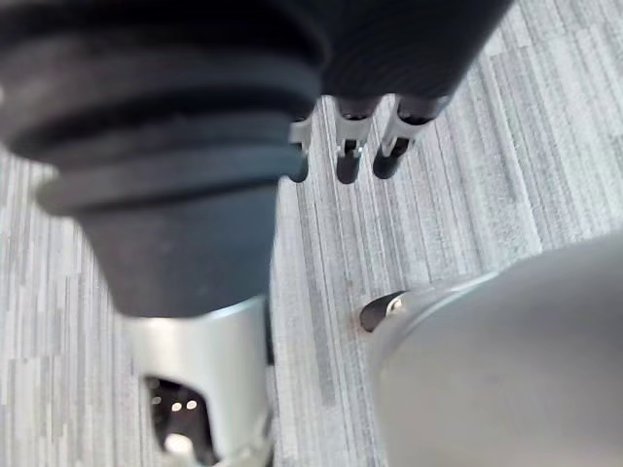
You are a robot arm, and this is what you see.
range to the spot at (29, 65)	3.9 centimetres
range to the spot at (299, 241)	63.6 centimetres
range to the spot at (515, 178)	50.6 centimetres
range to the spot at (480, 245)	50.4 centimetres
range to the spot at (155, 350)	8.4 centimetres
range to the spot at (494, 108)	54.2 centimetres
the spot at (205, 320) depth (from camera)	6.6 centimetres
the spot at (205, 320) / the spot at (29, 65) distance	5.2 centimetres
